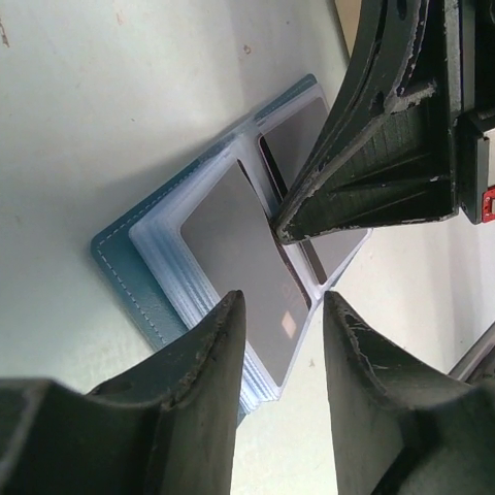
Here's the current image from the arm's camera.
**Question:** The grey card @ (226, 227) on the left side of the tool?
**Answer:** Yes

